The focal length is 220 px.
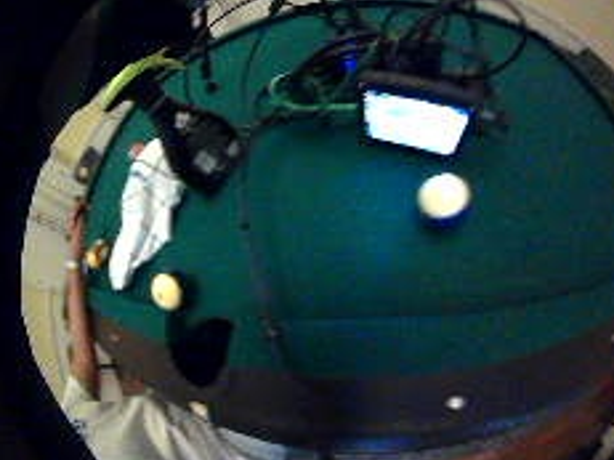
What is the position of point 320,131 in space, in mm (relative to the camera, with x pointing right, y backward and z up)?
(16, -300, 144)

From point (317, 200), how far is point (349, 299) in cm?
12.0

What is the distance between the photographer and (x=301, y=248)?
0.248 m

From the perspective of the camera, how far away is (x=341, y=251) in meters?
0.232

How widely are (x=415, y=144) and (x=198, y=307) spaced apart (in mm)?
354

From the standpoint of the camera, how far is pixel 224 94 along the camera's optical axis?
0.456m

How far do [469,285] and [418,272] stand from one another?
0.059 m

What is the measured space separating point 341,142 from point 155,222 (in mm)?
338

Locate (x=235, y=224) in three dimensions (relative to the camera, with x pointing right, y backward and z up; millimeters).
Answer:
(-99, -290, 7)

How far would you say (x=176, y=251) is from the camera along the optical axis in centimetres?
31.9

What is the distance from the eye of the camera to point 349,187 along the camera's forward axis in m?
0.255

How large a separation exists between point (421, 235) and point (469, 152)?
5.69 inches

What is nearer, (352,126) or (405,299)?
(405,299)

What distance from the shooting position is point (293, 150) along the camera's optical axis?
30.2cm

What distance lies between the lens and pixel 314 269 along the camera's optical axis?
0.770 feet

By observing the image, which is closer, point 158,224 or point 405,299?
point 405,299

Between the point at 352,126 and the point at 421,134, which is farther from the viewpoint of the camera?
the point at 352,126

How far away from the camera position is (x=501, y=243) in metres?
0.177

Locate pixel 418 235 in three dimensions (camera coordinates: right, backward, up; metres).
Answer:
(0.118, -0.212, -0.005)

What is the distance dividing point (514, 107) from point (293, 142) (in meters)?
0.400

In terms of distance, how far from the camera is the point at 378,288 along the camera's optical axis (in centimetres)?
20.7
